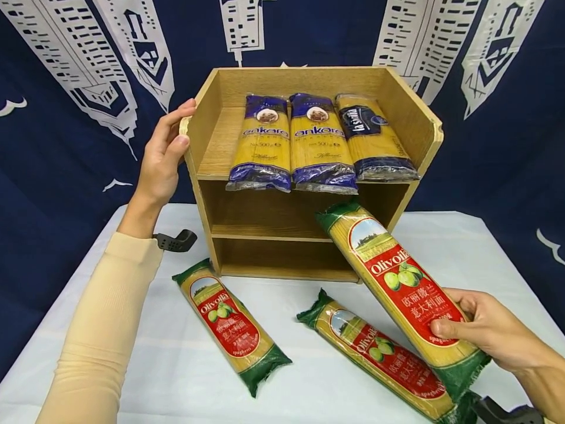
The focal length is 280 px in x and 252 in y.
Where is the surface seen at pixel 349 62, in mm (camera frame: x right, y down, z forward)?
(119, -298, 518)

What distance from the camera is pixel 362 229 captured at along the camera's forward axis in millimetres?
402

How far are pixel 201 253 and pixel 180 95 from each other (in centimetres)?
38.8

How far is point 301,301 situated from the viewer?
58.4 centimetres

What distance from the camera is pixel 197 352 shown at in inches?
19.50

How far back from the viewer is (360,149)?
1.336ft

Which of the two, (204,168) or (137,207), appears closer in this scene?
(137,207)

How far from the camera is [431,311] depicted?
0.380m

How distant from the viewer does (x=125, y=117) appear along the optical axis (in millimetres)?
579

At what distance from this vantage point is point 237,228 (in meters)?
0.515

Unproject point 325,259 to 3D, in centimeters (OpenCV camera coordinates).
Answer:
(9.8, 12.1, 65.2)

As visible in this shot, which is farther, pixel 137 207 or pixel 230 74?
pixel 230 74

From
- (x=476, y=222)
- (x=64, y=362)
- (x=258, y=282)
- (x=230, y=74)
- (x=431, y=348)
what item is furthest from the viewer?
(x=476, y=222)

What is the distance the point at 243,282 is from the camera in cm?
61.4

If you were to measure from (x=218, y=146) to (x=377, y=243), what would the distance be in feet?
0.958

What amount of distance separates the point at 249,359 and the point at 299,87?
55.1cm

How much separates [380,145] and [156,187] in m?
0.312

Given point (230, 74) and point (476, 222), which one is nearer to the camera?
point (230, 74)

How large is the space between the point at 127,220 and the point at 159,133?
0.133 m

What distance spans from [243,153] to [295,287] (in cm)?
35.6

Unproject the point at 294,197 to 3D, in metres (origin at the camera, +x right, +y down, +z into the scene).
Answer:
(0.024, -0.033, 0.600)

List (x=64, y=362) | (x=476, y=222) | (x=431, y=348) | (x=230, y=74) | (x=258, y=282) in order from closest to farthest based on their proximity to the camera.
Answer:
(x=64, y=362), (x=431, y=348), (x=230, y=74), (x=258, y=282), (x=476, y=222)

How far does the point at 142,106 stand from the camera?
21.54 inches
